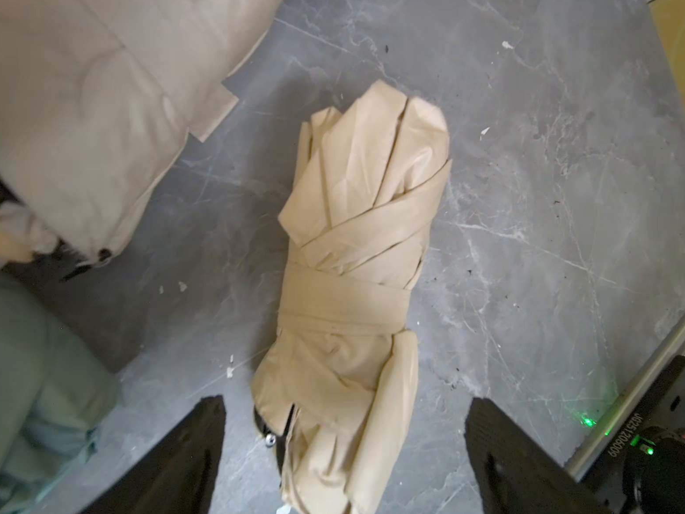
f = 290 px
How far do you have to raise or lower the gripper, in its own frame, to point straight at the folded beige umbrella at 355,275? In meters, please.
up: 0.023
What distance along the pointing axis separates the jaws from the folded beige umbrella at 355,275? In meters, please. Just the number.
0.042
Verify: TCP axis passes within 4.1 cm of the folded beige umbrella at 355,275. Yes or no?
yes
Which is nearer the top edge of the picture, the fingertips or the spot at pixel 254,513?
the fingertips
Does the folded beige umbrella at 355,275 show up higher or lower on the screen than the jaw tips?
higher
